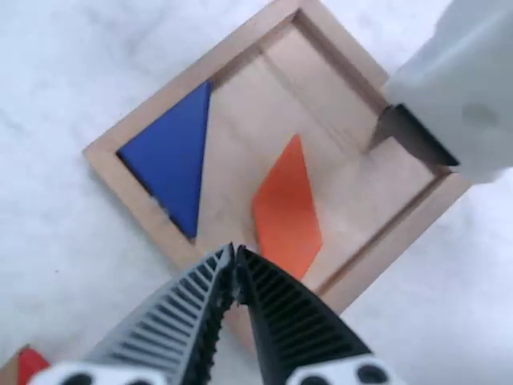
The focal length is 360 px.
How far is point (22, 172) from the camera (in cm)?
15.9
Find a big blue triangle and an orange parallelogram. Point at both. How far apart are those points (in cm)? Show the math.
Big blue triangle: at (172, 156), depth ≈ 15.6 cm
Orange parallelogram: at (288, 212), depth ≈ 15.6 cm
Offset across the image ≈ 5.5 cm
Depth offset = 15.6 - 15.6 = 0.0 cm
Straight-line distance = sqrt(offset across the image^2 + depth offset^2) = sqrt(5.5^2 + 0.0^2) = 5.5 cm
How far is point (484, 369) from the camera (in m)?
0.147
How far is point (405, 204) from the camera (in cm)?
15.9
